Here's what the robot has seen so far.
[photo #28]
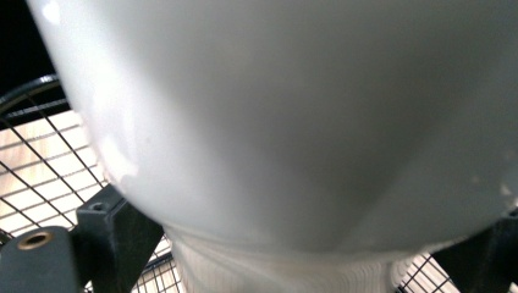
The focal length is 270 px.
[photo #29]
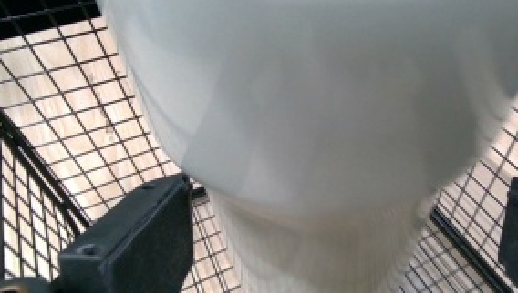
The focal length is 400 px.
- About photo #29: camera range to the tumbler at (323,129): 6 cm
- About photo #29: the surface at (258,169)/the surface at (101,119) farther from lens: The surface at (101,119)
